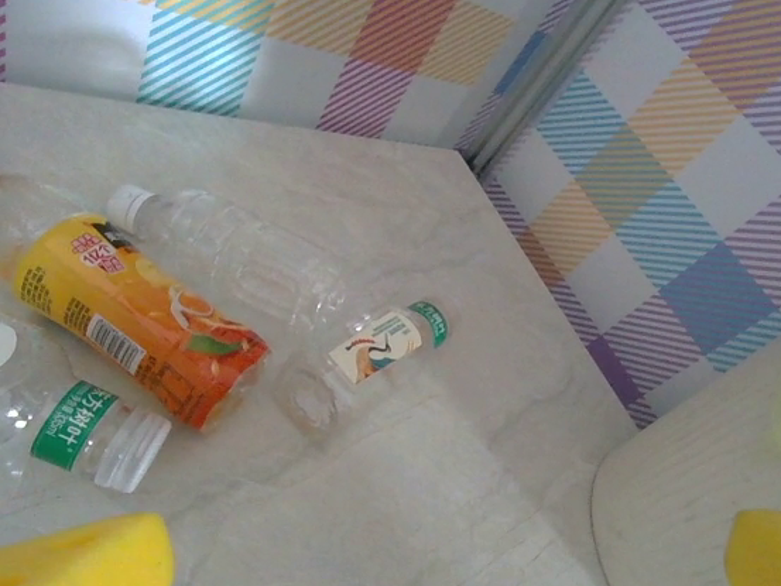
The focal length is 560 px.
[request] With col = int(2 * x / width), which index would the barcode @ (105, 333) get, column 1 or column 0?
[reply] Column 0.
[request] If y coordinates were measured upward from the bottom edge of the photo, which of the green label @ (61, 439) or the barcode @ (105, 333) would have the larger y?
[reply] The barcode.
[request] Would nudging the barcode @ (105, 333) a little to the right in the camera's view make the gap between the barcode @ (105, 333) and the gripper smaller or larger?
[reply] Smaller.
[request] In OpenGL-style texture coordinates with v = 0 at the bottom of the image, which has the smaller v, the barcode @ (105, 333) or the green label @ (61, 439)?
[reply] The green label.
